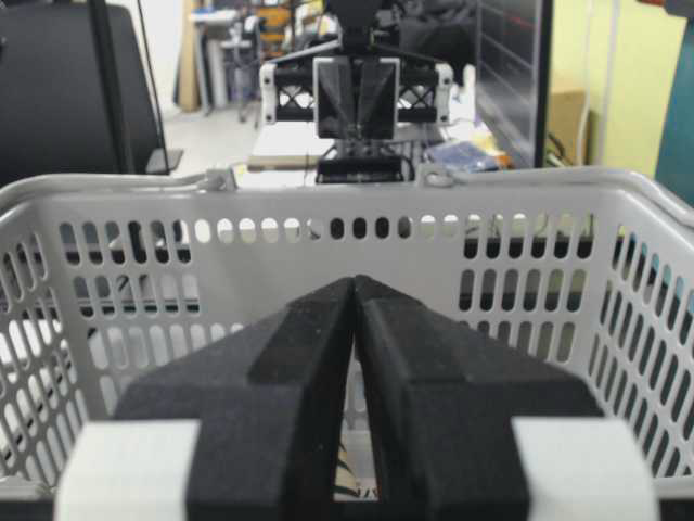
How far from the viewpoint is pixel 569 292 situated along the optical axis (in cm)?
44.4

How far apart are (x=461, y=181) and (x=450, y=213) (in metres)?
0.020

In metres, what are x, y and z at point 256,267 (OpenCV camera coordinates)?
(-0.054, -0.002, 0.443)

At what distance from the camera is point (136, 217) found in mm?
432

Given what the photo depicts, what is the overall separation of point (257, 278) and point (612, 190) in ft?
0.727

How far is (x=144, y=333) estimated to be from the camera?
45.7 cm

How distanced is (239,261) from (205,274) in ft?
0.078

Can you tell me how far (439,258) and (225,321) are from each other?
0.474 ft

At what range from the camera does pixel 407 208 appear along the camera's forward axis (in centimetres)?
42.6

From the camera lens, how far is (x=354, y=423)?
18.65 inches

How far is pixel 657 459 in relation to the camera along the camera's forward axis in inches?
14.67

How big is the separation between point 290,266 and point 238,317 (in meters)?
0.051

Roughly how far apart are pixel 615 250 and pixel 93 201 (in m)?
0.316

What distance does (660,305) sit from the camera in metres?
0.378

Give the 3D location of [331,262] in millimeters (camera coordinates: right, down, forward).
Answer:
(-7, -5, 441)

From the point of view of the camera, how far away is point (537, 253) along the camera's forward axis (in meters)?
0.419

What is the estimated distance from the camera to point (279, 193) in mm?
426

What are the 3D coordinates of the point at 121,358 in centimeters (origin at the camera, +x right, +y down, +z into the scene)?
(-14.3, 5.7, 45.8)
